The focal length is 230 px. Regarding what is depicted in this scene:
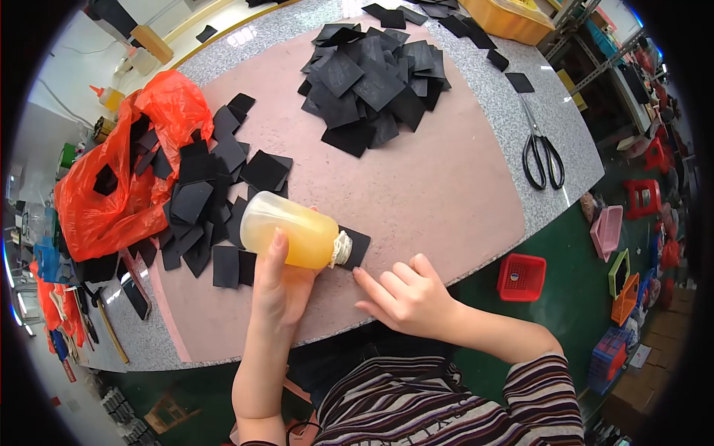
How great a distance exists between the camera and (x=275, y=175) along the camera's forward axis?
30.6cm

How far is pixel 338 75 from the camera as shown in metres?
0.263

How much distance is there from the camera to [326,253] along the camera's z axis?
0.721ft

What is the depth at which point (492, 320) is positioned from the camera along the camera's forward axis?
10.07 inches

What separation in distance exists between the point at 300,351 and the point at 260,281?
0.329m

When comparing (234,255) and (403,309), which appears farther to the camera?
(234,255)

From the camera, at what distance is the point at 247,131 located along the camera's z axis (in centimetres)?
31.9

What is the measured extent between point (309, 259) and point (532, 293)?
4.131 ft

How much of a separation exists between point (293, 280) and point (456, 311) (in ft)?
0.686

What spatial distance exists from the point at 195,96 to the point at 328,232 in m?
0.338

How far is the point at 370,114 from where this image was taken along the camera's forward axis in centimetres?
28.9

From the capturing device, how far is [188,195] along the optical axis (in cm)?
27.3

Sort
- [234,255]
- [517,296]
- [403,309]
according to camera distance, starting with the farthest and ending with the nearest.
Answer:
[517,296] > [234,255] > [403,309]

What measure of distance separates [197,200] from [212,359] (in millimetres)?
283

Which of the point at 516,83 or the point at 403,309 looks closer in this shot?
the point at 403,309

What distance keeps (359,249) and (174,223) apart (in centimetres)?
29.8

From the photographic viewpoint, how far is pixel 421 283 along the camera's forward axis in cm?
25.6

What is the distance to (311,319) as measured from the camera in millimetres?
304

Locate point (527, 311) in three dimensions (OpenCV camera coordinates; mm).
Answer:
(1163, 573, 1126)

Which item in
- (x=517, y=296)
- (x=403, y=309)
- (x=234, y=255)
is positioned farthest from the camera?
(x=517, y=296)

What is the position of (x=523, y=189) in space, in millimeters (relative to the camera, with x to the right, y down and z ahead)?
(286, -63, 305)

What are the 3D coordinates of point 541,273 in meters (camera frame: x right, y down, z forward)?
(1.019, 0.256, 0.918)
